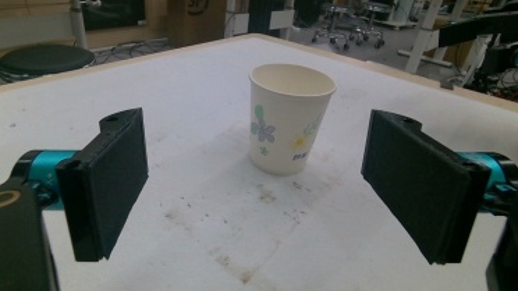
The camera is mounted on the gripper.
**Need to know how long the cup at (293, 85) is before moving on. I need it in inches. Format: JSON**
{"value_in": 3.8}

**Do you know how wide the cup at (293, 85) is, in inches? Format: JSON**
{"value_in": 2.2}

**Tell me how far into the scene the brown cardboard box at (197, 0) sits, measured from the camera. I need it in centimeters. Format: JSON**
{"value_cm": 256.0}

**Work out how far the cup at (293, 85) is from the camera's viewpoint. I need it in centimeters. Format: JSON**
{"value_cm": 27.6}

